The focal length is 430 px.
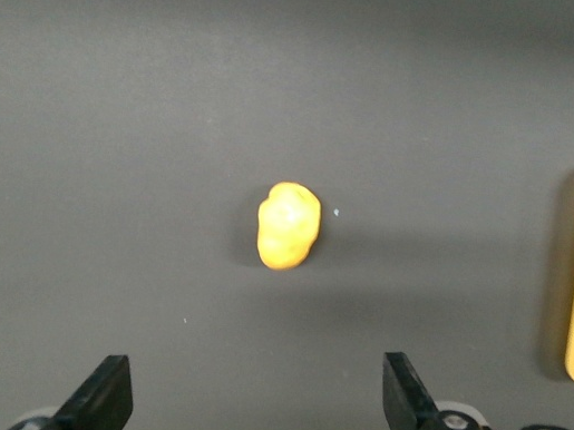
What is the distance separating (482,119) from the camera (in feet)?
1.549

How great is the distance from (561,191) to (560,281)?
0.107 m

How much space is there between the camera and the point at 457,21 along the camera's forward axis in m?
0.454

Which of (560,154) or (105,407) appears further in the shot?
(560,154)

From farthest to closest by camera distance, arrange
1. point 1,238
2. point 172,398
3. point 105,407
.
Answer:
point 172,398, point 1,238, point 105,407

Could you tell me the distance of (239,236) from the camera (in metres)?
0.492

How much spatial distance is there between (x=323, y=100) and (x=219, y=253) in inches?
8.13

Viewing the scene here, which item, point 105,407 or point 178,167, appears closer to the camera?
point 105,407

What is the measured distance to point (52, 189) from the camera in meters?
0.479

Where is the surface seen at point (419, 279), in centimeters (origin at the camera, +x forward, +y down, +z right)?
(50.3, 7.5, 15.4)

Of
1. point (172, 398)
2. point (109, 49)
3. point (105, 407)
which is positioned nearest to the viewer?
point (105, 407)

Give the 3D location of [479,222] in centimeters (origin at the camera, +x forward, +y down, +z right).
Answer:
(49.2, 0.8, 22.0)

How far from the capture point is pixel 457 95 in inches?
18.40

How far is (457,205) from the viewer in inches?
19.22

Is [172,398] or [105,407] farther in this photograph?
[172,398]

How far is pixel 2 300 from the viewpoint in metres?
0.501

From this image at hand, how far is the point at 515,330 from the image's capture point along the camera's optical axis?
51.4 cm

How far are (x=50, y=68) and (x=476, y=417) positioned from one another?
25.24 inches

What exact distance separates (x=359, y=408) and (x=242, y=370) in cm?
15.3

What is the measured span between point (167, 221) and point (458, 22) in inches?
14.98

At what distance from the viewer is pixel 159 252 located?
0.494 m

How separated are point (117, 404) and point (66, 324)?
1.405 ft

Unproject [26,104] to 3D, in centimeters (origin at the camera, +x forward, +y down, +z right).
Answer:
(46.3, -12.0, -28.2)
